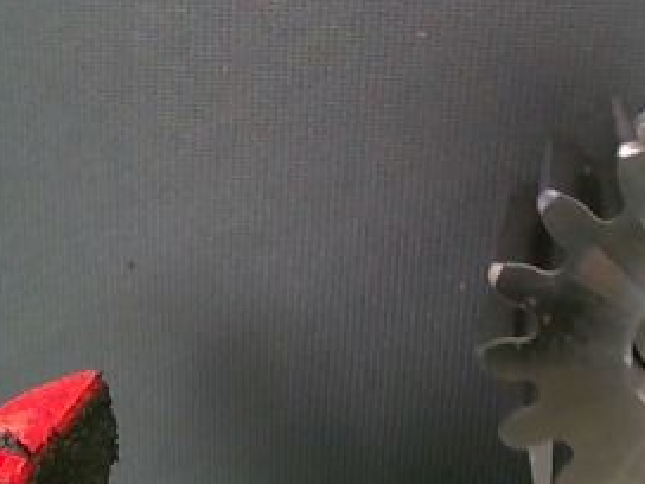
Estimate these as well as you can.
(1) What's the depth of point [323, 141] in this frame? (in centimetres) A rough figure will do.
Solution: About 14 cm from the camera.
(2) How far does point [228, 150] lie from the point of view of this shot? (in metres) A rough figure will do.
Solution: Its depth is about 0.14 m.
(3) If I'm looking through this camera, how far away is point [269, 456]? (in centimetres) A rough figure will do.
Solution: It's about 16 cm away.
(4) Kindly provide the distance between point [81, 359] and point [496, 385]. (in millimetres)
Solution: Close to 71 mm.
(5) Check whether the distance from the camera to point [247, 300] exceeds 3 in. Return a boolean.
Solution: true
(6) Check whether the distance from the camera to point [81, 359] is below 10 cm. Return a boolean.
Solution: false
